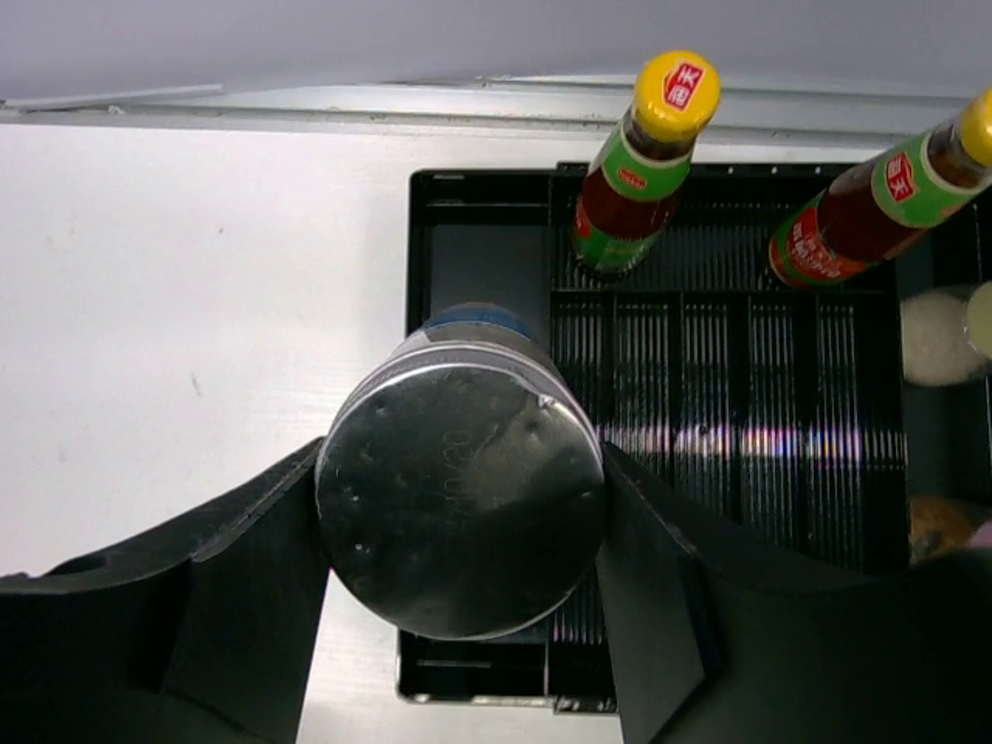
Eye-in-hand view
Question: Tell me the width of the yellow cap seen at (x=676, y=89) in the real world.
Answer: 3.2 centimeters.

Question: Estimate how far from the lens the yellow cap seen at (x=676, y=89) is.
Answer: 23.2 centimeters.

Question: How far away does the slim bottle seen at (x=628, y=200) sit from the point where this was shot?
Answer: 29.8 centimeters.

